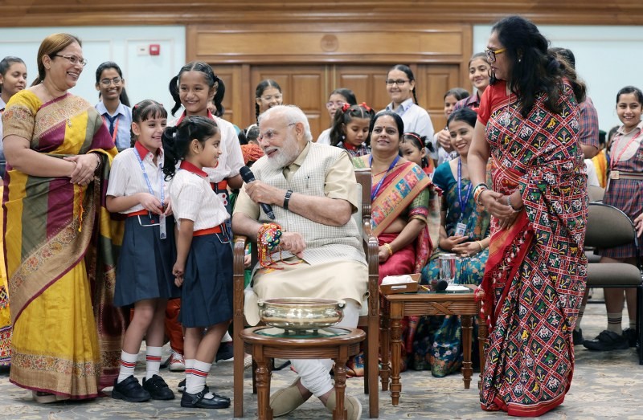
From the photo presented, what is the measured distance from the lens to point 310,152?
3.75 m

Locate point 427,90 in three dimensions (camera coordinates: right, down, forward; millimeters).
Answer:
(1229, -1382, 9508)

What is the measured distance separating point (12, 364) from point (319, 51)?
6.31m

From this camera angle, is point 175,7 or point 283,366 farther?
point 175,7

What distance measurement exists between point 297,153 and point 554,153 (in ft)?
3.65

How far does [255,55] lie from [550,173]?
21.1ft

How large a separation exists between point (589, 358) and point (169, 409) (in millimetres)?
2440

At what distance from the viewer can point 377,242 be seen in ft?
11.3

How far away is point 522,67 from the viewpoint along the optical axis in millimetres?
3377

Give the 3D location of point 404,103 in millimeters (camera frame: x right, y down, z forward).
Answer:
(627, -806, 6211)

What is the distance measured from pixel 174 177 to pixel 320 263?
77 cm

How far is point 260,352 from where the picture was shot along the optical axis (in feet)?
9.86

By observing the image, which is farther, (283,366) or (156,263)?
(283,366)

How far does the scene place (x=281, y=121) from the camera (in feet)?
12.0

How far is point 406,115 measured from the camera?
20.1ft

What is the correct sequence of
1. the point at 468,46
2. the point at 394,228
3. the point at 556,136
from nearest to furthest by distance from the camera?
the point at 556,136, the point at 394,228, the point at 468,46

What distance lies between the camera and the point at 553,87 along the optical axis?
3352mm

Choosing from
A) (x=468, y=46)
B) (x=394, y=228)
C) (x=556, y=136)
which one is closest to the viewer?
(x=556, y=136)

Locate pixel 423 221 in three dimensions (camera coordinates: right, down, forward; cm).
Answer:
(55, 6, 443)

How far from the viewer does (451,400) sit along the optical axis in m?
3.73

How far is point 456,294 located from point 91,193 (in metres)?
1.75

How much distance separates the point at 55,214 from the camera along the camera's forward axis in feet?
12.1

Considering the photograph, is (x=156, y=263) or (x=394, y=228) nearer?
(x=156, y=263)
